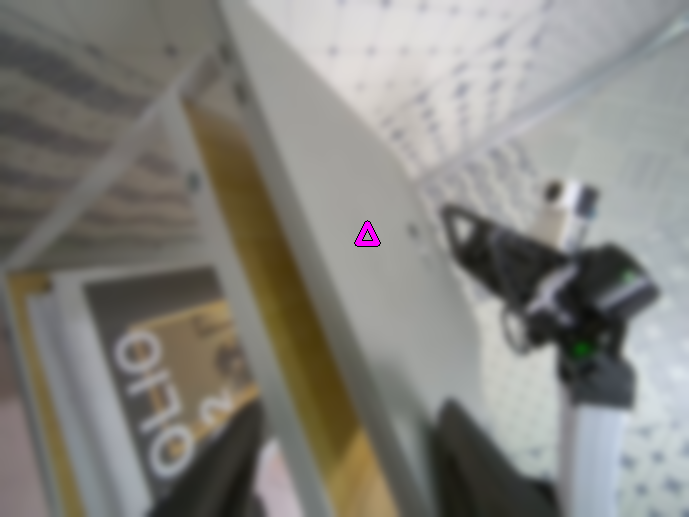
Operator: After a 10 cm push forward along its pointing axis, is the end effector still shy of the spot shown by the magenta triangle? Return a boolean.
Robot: false
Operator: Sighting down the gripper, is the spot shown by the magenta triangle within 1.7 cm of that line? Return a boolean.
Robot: false
